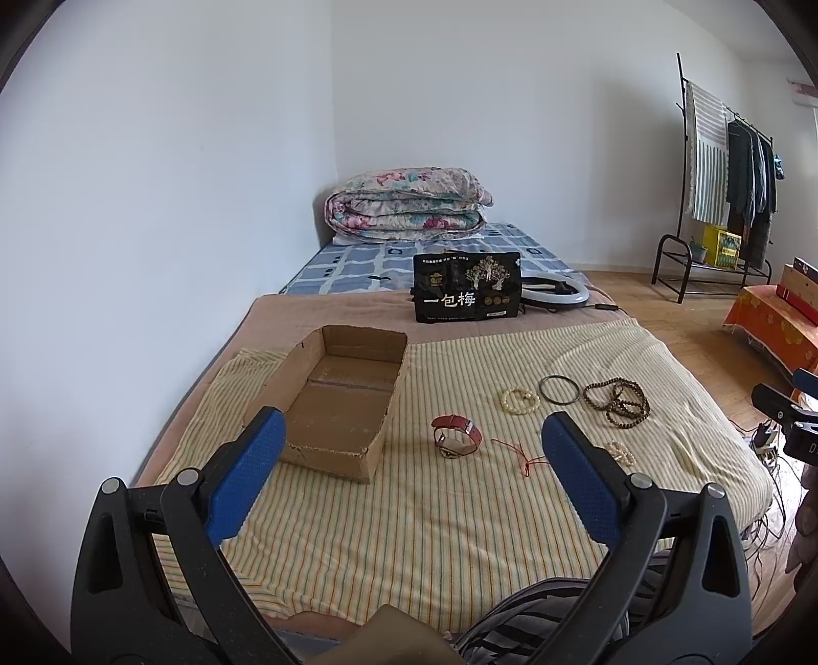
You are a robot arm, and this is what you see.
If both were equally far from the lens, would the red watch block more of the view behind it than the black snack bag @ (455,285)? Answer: no
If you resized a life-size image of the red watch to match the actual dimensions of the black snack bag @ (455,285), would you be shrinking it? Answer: no
